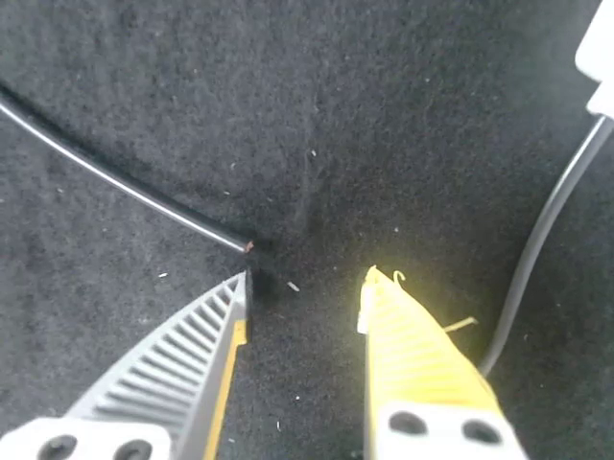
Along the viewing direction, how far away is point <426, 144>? Its depth is about 11.7 centimetres.
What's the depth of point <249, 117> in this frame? 11.2 centimetres from the camera.
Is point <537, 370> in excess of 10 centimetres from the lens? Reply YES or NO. YES
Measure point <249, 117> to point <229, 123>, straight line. Estimated: 0.5 centimetres.
